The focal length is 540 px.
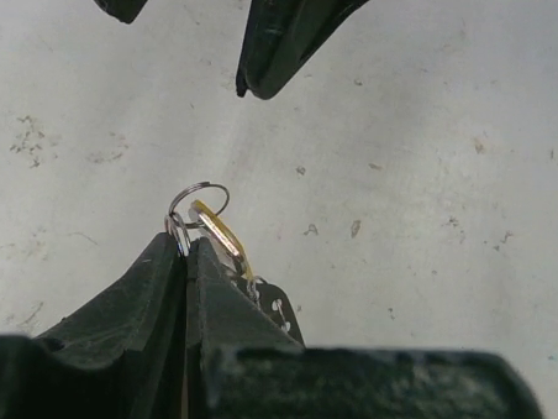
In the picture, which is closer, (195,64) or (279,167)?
(279,167)

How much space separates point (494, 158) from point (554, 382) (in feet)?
0.41

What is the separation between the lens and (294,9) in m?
0.10

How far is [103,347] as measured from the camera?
0.233ft

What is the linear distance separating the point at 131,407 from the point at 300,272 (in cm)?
22.3

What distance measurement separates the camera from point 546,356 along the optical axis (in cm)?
28.0

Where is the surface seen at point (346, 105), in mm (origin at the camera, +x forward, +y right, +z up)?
(337, 40, 64)

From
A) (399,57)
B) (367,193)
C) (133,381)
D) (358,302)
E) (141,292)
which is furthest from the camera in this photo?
(399,57)

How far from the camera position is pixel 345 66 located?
1.156 ft

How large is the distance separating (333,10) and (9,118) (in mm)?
256

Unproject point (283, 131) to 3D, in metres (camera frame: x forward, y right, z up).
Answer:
(0.323, 0.002, 0.047)

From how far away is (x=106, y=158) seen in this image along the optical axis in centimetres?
29.8

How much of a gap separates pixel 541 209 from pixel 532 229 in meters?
0.01

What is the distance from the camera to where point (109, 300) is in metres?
0.09

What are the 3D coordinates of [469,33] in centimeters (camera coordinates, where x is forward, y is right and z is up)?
(37.9, 12.8, 12.0)

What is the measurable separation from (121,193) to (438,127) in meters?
0.19

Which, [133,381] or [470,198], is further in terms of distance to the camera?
[470,198]

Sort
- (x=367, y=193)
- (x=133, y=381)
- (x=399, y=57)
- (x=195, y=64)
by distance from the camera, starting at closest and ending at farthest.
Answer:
1. (x=133, y=381)
2. (x=367, y=193)
3. (x=195, y=64)
4. (x=399, y=57)

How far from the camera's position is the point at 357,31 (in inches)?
14.49

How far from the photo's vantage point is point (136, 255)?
0.902ft

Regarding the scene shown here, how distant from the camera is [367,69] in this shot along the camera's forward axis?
353 millimetres

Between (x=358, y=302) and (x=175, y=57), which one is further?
(x=175, y=57)

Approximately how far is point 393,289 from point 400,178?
6.8 cm
